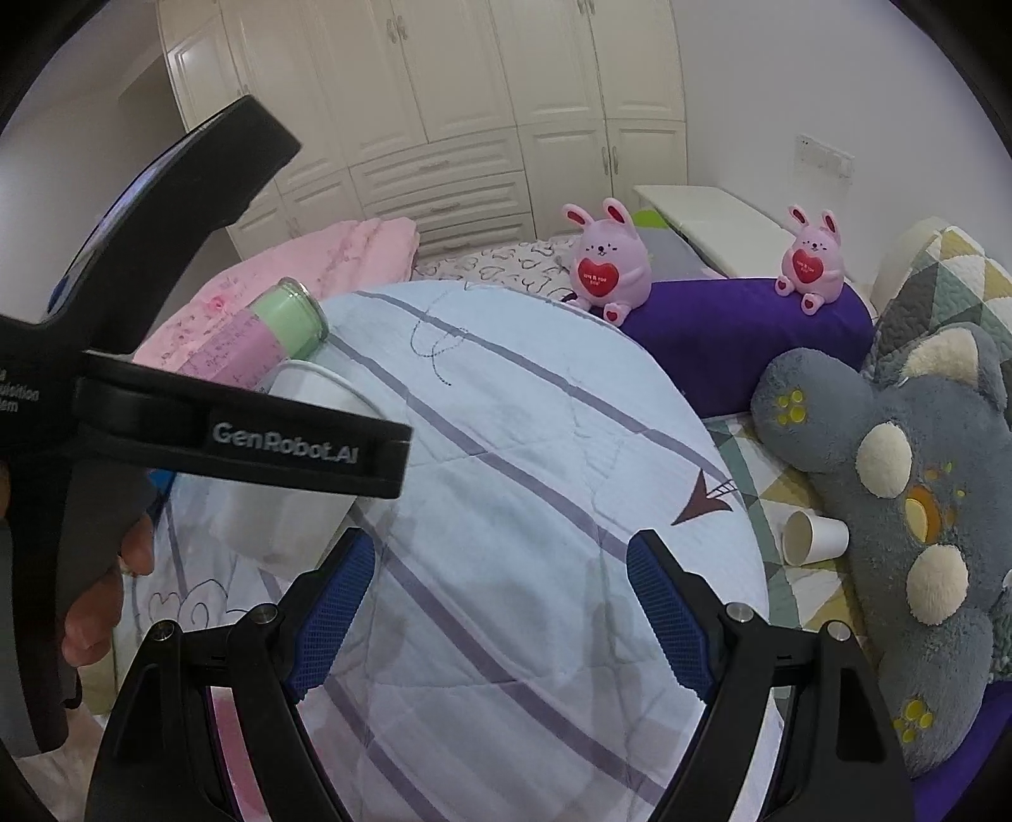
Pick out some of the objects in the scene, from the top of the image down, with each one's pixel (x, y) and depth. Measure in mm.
1. pink pillow: [347, 257], 1049 mm
2. patterned pillow: [536, 267], 1210 mm
3. pink bunny figurine: [610, 270], 443 mm
4. white paper cup: [287, 533], 144 mm
5. white paper cup: [808, 538], 363 mm

